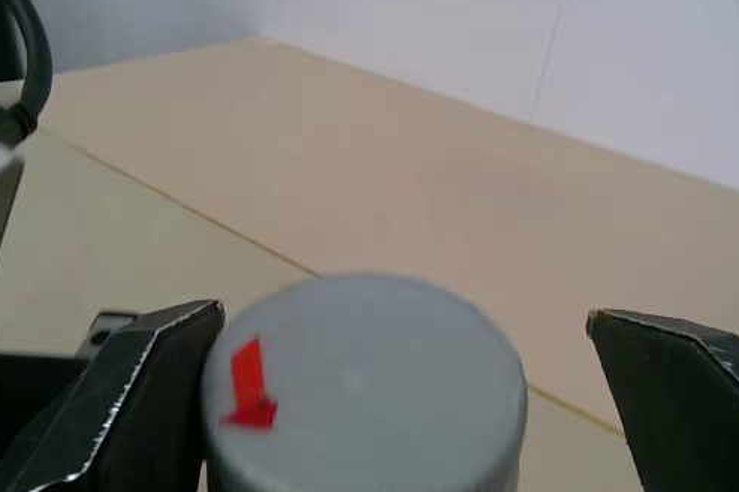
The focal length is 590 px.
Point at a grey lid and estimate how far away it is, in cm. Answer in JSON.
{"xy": [395, 386], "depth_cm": 7.5}
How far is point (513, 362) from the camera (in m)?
0.08
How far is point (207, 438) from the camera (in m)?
0.07
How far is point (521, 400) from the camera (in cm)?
7.9
